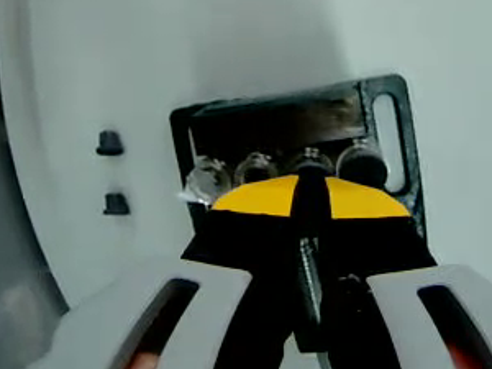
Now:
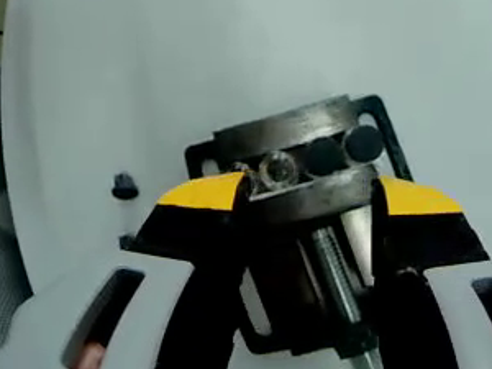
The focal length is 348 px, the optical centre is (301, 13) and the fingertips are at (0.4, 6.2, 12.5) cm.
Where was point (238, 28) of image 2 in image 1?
out of view
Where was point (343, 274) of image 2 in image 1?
[314, 277]
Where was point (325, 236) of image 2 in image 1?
[307, 242]
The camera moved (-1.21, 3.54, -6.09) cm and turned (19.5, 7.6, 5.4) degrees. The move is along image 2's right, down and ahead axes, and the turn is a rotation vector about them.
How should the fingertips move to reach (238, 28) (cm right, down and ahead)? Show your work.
Same point in image 1: out of view, so can't triangulate
Depth by eye: about 25.8 cm
Right of the camera = (x - centre x) * depth / focal length = (238 - 301) * 25.8 / 348 = -4.7 cm
Down from the camera = (y - centre y) * depth / focal length = (28 - 13) * 25.8 / 348 = 1.1 cm
From the fingertips = (right, down, depth) - fingertips = (-4.7, 1.1, 25.8) - (0.4, 6.2, 12.5) = (-5.1, -5.1, 13.3) cm
Would the fingertips close on that exact spot? no
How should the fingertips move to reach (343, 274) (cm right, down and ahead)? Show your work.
Same point in image 1: (314, 277)
Lens distortion: too large to triangulate
Depth by eye: about 14.9 cm
Right of the camera: about 2.3 cm
Down from the camera: about 14.2 cm
From the fingertips = (right, down, depth) - fingertips = (2.3, 14.2, 14.9) - (0.4, 6.2, 12.5) = (1.9, 8.0, 2.4) cm
Would the fingertips close on that exact spot? no
